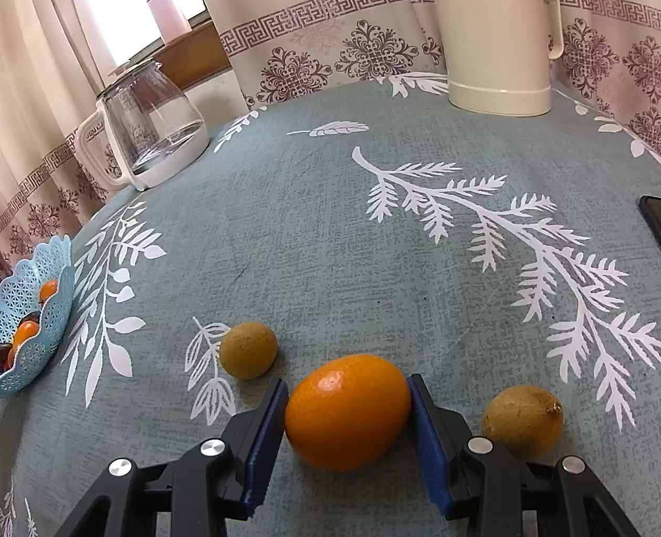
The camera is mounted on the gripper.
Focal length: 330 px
**Question:** Give the depth of the tablecloth at pixel (402, 271) relative to the camera. (Unit: cm) Roughly is fine. If something is missing from the image, reply "N/A".
**Answer:** about 16 centimeters

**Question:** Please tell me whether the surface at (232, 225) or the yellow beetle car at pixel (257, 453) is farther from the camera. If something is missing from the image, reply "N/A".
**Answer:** N/A

**Question:** Along the viewing direction, how far away is the surface at (534, 270)? (Unit: cm) Roughly is fine.
**Answer:** about 14 centimeters

